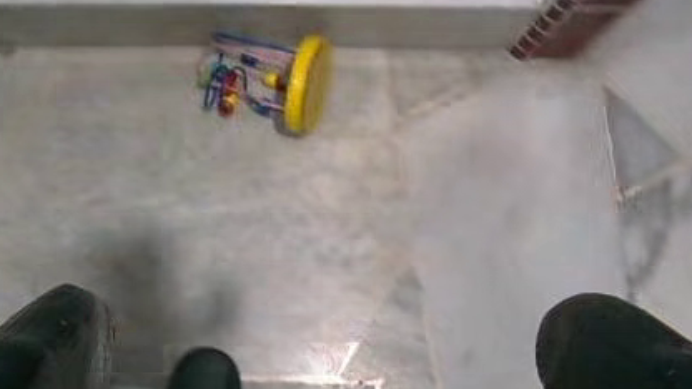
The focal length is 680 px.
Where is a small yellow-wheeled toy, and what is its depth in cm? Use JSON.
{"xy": [245, 75], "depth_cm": 65.1}
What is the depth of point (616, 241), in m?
0.658
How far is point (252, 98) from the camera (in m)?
0.653
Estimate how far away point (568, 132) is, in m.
0.665
